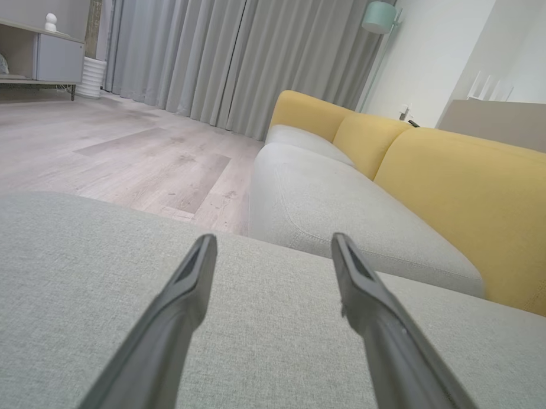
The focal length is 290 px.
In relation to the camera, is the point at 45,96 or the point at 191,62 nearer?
the point at 45,96

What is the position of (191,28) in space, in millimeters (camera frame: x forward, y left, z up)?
(3278, 910, 1978)

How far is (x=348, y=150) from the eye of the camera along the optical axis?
2223 millimetres

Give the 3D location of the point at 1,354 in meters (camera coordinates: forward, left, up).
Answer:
(0.166, 0.170, -0.094)

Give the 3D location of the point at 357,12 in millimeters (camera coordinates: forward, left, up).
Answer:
(3279, -945, 2154)

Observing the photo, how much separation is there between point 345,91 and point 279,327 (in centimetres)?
371.7

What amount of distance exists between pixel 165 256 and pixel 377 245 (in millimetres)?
487

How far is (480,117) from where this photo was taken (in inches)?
57.00

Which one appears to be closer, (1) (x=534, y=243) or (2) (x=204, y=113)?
(1) (x=534, y=243)

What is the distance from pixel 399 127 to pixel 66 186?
5.548 feet

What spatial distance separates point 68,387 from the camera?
6.36 inches

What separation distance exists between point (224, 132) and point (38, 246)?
3.295 metres

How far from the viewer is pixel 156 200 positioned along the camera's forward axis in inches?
49.46

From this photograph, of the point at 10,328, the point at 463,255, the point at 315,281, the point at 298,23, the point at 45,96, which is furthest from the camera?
the point at 298,23

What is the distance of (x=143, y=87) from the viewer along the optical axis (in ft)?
11.364

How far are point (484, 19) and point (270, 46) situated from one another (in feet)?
7.443

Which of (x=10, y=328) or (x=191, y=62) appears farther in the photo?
(x=191, y=62)

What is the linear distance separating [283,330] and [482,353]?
24.0cm

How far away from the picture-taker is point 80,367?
17.4 cm

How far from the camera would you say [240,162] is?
2.386m

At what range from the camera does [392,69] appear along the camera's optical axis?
2816 millimetres

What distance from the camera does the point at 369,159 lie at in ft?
5.869

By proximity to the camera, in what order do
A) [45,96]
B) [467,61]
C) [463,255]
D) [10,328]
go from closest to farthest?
[10,328], [463,255], [467,61], [45,96]
